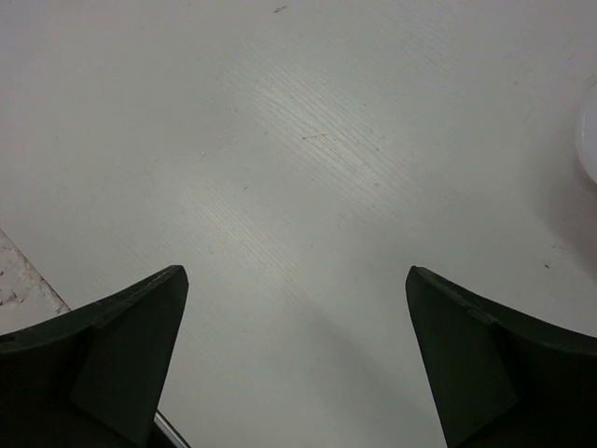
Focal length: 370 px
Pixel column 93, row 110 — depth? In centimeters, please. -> 37.1
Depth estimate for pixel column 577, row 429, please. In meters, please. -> 0.061
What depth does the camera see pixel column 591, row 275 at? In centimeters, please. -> 27.0
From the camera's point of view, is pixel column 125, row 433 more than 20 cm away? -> Nope
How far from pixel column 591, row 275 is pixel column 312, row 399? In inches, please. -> 9.4
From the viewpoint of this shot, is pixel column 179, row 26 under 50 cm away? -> Yep
